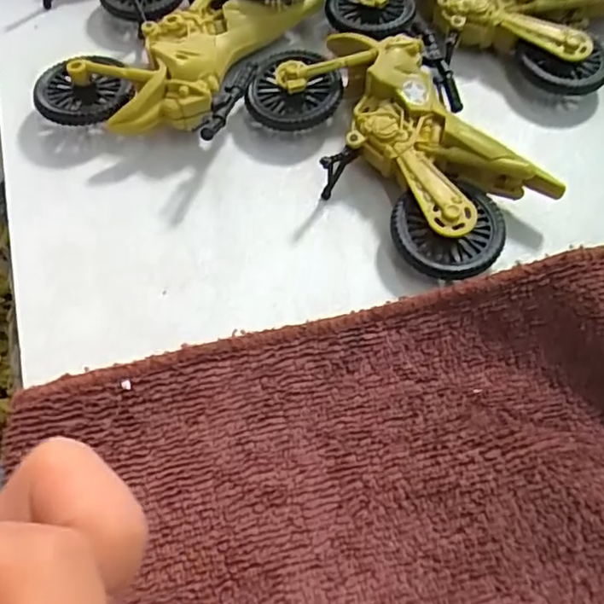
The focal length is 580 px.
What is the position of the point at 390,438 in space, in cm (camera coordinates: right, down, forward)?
(2.6, 4.0, 17.1)

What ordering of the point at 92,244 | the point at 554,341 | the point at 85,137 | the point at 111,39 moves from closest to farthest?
the point at 554,341 → the point at 92,244 → the point at 85,137 → the point at 111,39

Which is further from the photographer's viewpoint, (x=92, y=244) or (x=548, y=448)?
(x=92, y=244)

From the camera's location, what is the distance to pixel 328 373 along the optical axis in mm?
179

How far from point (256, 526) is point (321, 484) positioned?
0.021 metres

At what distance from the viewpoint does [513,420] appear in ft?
0.564

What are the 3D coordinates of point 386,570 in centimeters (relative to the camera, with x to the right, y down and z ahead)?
(2.2, 7.1, 15.4)

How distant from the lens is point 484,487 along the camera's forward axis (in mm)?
163

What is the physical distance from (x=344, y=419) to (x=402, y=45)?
143mm

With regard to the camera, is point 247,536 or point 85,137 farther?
point 85,137

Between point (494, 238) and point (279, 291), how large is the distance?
7.5 cm

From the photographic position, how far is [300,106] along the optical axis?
0.744 feet

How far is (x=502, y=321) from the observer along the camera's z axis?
182mm

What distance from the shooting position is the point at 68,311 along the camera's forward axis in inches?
7.66

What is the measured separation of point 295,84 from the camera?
21.9 cm

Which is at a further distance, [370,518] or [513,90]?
[513,90]

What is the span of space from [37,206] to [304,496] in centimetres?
14.1

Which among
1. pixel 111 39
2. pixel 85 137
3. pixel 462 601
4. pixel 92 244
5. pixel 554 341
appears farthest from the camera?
pixel 111 39

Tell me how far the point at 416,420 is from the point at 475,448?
18 mm

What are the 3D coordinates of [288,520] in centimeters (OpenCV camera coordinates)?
(-0.4, 6.0, 15.9)

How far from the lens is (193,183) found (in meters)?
0.219

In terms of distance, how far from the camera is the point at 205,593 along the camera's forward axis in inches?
5.93

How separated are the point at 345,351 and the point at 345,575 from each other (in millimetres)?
63
